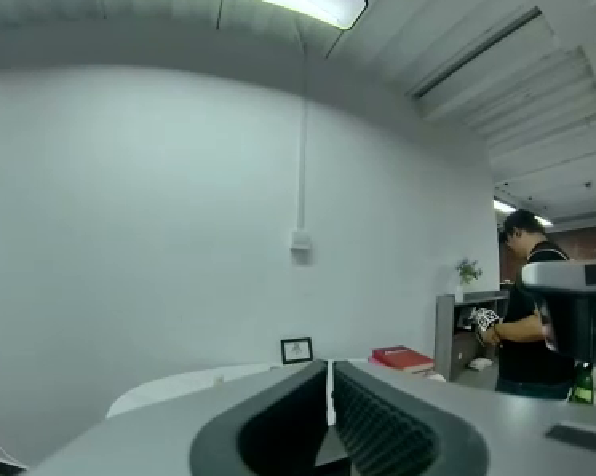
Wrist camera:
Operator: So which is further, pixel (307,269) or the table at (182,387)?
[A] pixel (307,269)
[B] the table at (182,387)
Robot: A
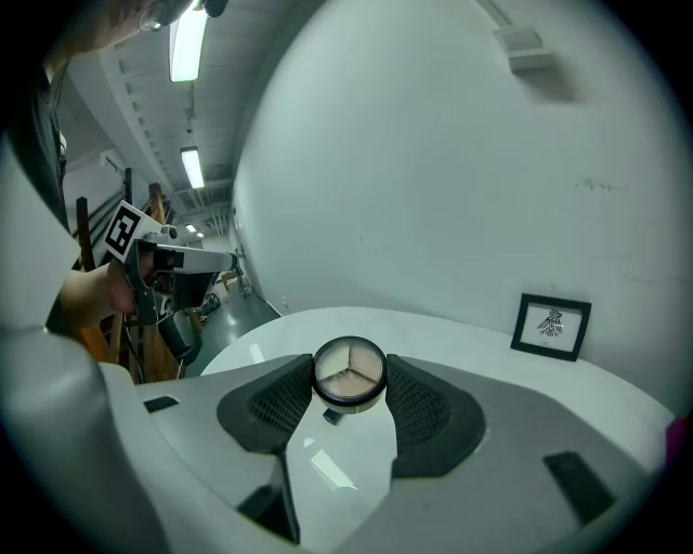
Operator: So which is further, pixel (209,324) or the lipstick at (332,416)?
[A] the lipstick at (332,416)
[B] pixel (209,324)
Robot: B
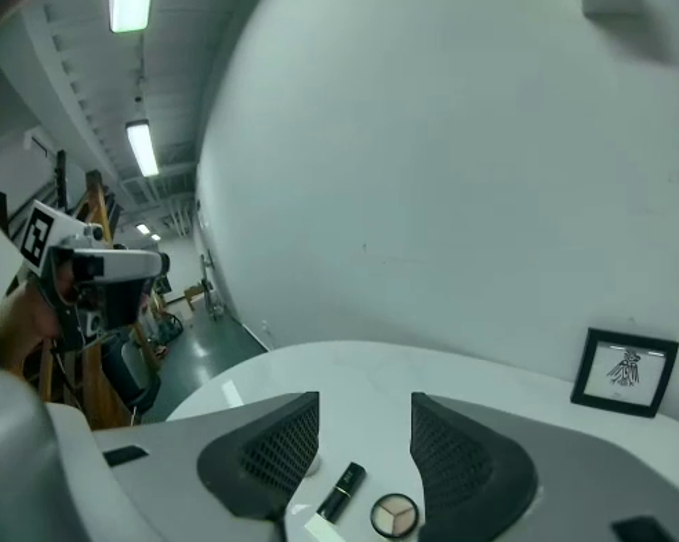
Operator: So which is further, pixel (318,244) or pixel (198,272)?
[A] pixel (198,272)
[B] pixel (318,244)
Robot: A
